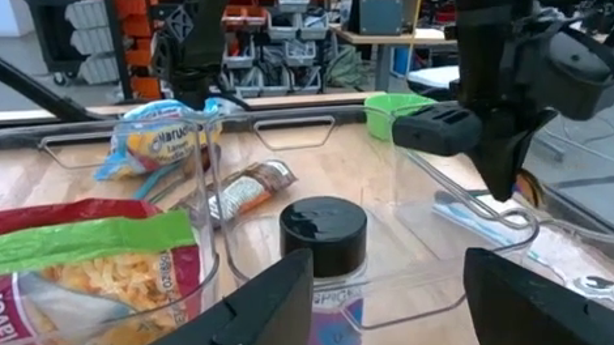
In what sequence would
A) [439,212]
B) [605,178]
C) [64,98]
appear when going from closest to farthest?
[439,212]
[64,98]
[605,178]

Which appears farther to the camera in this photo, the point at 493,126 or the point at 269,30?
the point at 269,30

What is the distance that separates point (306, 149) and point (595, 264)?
0.38 m

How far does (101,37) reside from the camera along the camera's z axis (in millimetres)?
2521

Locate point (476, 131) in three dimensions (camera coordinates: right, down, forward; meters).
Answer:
(0.113, -0.027, 0.272)

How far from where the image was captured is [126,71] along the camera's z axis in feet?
8.52

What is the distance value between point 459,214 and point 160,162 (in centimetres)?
33.9

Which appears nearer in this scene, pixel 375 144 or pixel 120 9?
pixel 375 144

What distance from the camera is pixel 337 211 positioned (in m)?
0.22

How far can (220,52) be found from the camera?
614 millimetres

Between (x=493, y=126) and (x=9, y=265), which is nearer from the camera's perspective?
(x=9, y=265)

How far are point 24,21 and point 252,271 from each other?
5.17 meters

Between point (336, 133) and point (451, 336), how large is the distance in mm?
426

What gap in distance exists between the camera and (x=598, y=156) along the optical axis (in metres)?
2.73

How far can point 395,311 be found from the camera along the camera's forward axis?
12.06 inches

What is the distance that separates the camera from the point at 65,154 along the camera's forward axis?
0.59 metres

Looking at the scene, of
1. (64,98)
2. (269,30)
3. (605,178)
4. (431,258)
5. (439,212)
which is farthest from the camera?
(605,178)

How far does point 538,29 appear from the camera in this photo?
0.27 m

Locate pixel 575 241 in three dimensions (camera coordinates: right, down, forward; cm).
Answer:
(26.1, 6.6, 38.3)

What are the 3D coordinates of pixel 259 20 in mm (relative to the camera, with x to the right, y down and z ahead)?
(-230, -756, 2164)

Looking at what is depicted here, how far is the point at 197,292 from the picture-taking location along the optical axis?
17.8 cm

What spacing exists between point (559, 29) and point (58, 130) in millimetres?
617

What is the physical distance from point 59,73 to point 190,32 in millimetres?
3455
